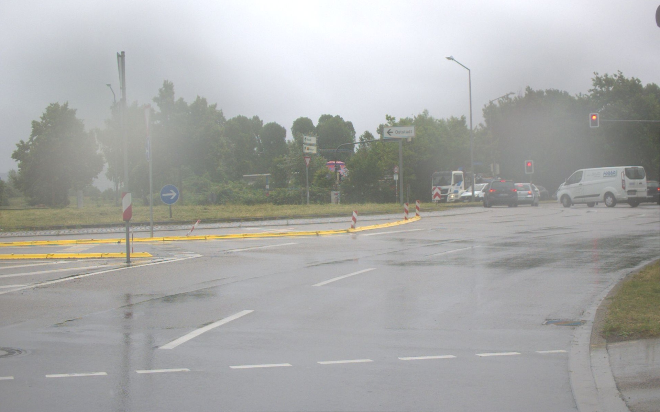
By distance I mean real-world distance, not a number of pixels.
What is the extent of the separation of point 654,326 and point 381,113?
115ft

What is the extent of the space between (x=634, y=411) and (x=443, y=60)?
38220 mm

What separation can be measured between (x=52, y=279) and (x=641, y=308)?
8.92m

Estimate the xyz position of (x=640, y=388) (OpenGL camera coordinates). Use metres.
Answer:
(2.29, -1.36, -8.61)

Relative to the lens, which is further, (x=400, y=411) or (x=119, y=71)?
(x=119, y=71)

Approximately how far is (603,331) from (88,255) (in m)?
12.7

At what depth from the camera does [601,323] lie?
40.8 ft

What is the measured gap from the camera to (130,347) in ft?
68.5

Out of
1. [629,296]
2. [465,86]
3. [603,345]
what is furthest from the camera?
[465,86]

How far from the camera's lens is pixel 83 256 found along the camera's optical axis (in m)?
21.9

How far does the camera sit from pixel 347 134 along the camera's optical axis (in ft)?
151

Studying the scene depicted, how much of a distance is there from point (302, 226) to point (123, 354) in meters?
12.2

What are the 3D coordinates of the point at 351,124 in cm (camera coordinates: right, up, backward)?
(92, 299, -4567)

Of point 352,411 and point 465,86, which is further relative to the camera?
point 465,86

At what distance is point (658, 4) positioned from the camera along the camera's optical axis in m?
8.70

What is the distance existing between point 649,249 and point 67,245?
18.9 meters

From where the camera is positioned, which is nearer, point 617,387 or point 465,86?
point 617,387

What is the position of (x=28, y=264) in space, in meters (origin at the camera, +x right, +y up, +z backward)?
(-5.22, -1.09, -20.48)

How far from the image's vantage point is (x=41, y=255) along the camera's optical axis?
21.8 meters

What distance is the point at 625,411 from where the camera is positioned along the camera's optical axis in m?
7.78

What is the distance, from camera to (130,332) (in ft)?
68.7

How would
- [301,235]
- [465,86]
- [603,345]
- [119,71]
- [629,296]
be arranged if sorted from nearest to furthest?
1. [603,345]
2. [629,296]
3. [119,71]
4. [301,235]
5. [465,86]

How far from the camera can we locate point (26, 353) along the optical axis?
33.7ft
